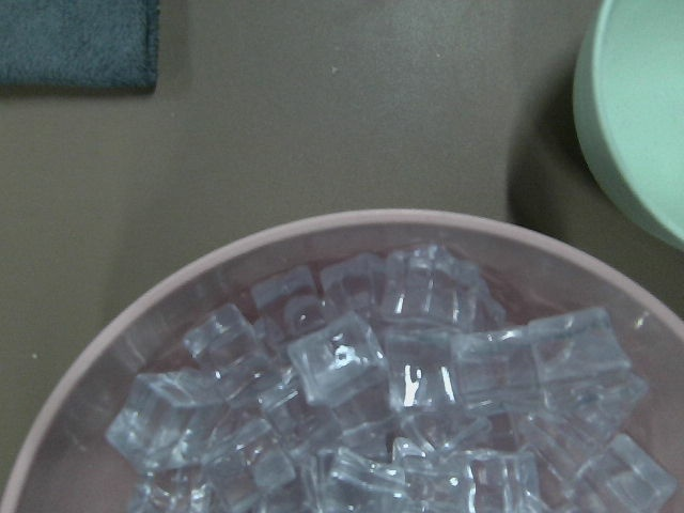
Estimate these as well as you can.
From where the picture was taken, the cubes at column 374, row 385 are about 156 millimetres away.
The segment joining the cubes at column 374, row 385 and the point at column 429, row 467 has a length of 35 millimetres.
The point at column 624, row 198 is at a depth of 171 millimetres.
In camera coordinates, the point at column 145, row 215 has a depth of 219 millimetres.
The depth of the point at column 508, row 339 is 145 millimetres.
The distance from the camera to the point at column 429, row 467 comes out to 162 millimetres.
